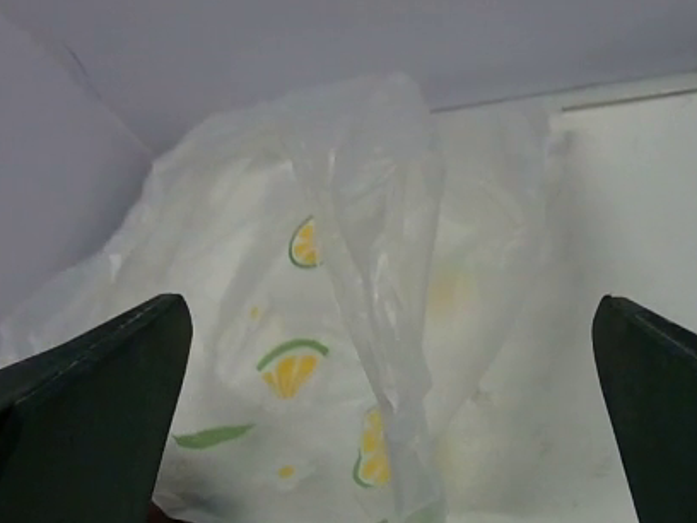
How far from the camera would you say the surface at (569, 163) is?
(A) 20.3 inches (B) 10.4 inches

A

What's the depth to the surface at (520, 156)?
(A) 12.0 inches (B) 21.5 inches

B

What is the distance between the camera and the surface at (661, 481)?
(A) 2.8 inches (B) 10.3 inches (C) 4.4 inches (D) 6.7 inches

C

